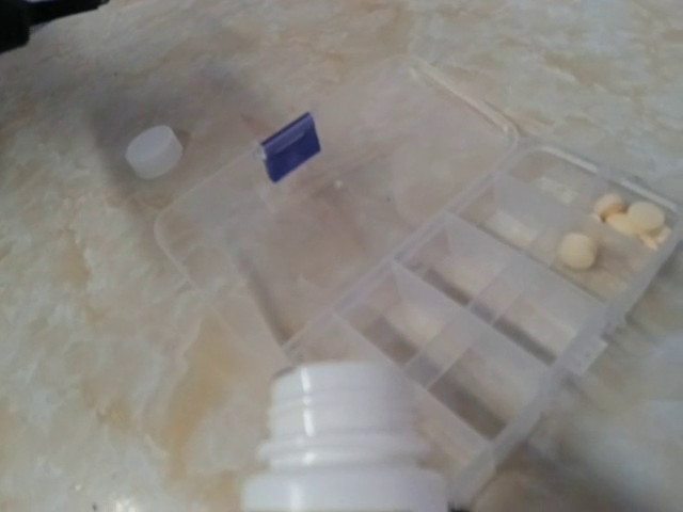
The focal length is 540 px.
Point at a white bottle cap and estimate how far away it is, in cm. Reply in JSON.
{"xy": [155, 152], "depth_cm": 26.6}
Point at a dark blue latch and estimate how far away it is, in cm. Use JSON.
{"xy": [288, 148], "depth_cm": 20.7}
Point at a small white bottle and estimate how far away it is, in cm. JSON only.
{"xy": [345, 448], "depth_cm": 7.6}
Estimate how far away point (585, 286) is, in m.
0.166
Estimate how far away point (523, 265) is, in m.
0.178
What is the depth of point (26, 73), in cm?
45.3
